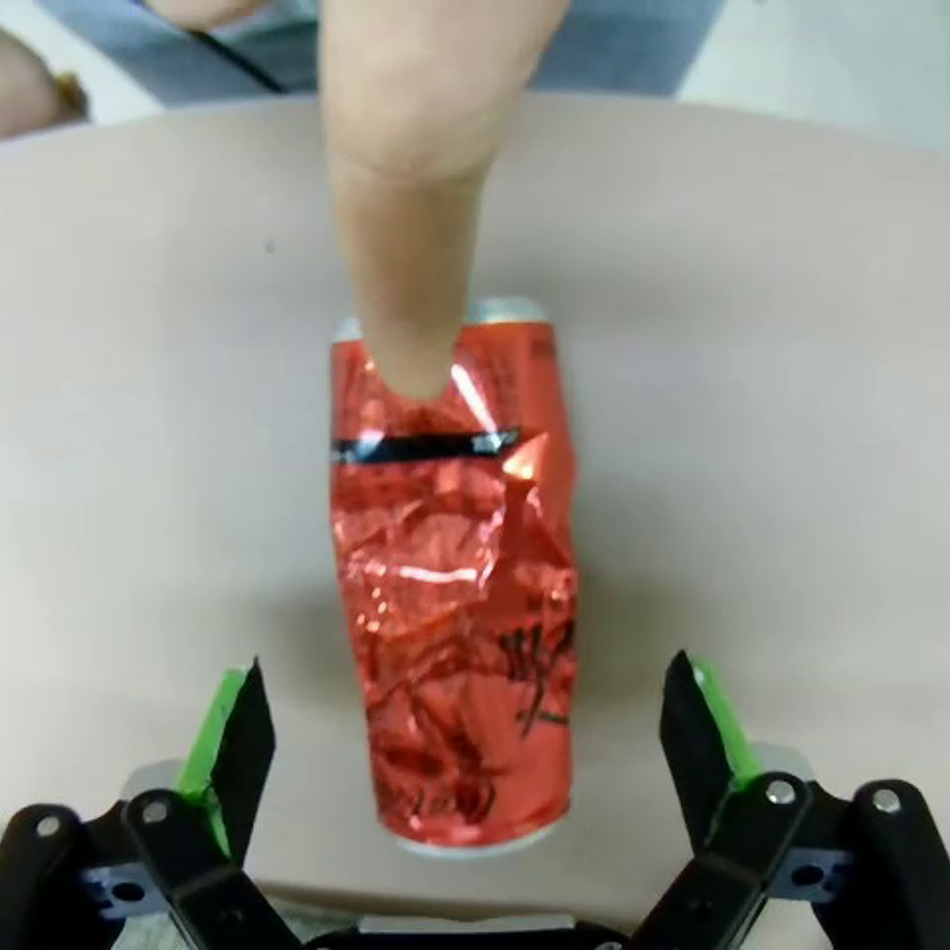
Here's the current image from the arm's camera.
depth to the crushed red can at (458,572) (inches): 6.0
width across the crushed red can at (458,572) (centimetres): 5.5
